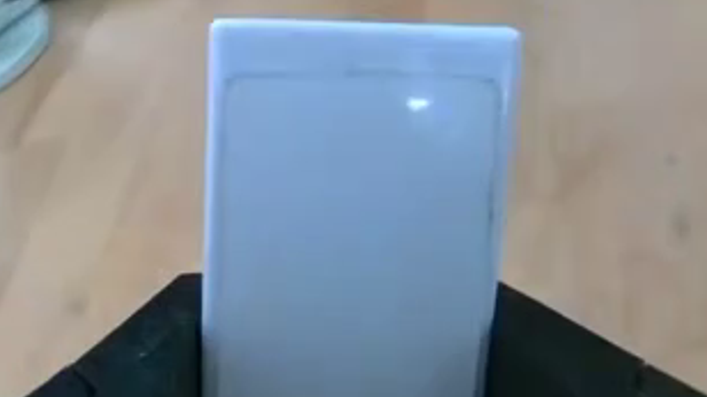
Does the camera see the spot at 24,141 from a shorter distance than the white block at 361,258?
No.
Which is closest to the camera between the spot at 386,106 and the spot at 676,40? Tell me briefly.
The spot at 386,106 sits closer.
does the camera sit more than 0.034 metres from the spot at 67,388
Yes.
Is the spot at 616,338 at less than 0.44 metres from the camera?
Yes.
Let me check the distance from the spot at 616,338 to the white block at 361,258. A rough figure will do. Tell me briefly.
Somewhere around 0.17 metres.
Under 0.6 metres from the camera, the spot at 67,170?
Yes.
